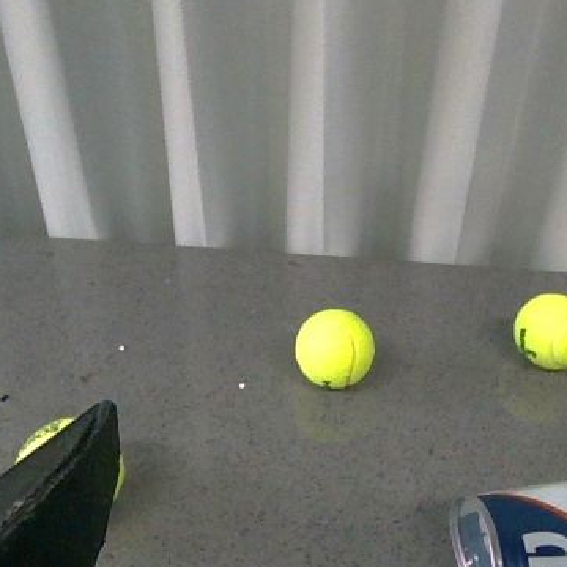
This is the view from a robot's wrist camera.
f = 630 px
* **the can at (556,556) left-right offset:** 12.4 centimeters right
